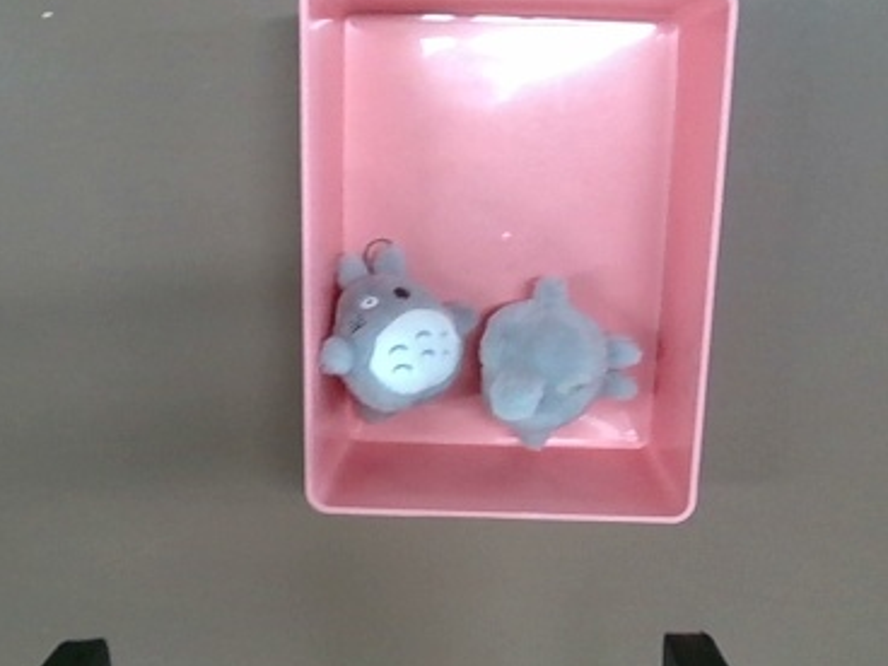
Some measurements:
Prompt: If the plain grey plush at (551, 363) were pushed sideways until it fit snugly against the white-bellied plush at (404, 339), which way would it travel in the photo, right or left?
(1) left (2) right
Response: (1) left

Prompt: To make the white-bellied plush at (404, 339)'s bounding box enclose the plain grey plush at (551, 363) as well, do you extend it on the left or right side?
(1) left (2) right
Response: (2) right

